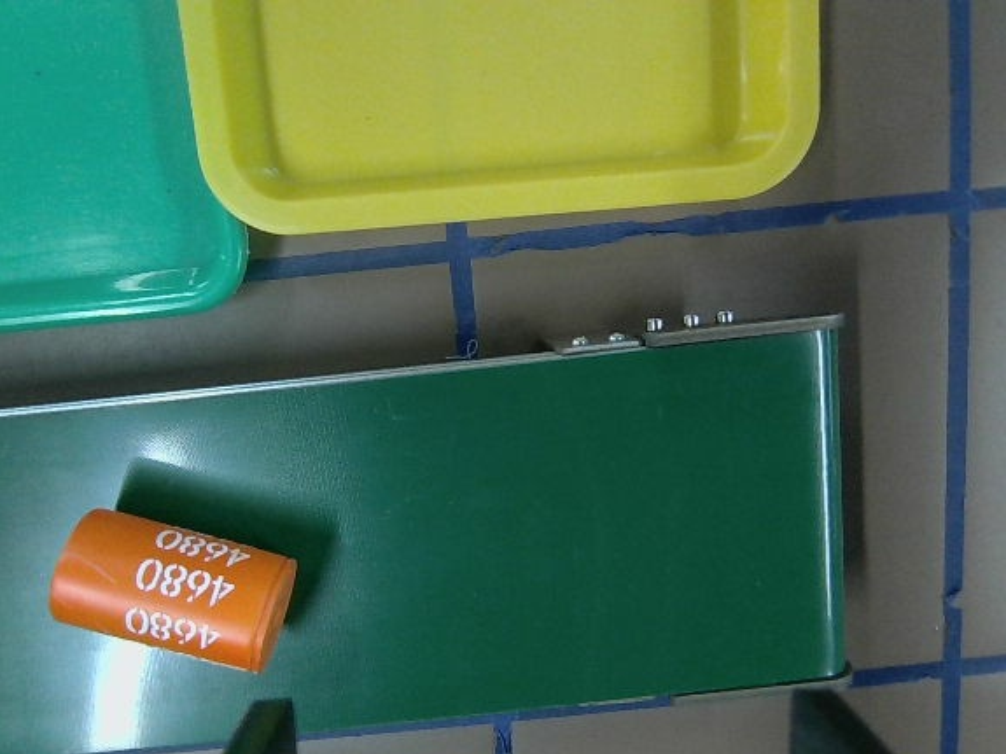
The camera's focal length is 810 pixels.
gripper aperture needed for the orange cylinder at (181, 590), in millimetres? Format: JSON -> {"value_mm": 47}
